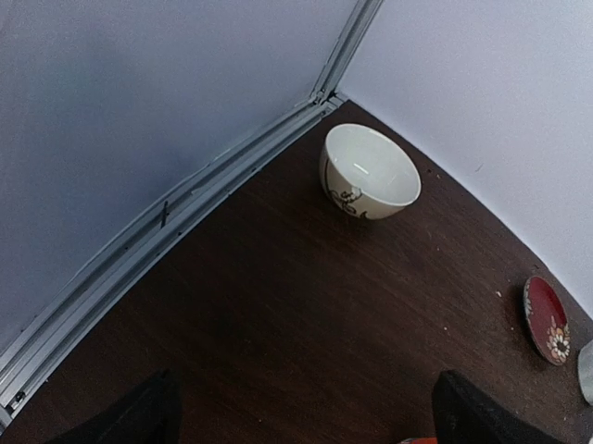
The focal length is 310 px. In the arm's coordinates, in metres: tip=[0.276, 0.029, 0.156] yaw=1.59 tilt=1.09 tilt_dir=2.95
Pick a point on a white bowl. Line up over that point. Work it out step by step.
White bowl: pixel (369, 172)
Where the gripper would land: (234, 407)
Gap right in the image: about 0.123 m
Gap up in the image: about 0.262 m
Image right, in the arm's axes = (cos(yaw), sin(yaw)) = (cos(1.59), sin(1.59)) = (-0.019, 1.000)
Image up, in the arm's axes = (-sin(yaw), cos(yaw)) = (-1.000, -0.019)
Move = gap right * image right + gap up * image up = 0.123 * (-0.019, 1.000) + 0.262 * (-1.000, -0.019) = (-0.264, 0.118) m
Target = tip + move = (0.276, 0.029) + (-0.264, 0.118) = (0.012, 0.147) m
Distance to move = sqrt((-0.264)^2 + 0.118^2) = 0.289 m
Lined up to begin with (within 0.02 m)? 0.289 >= 0.02, so no
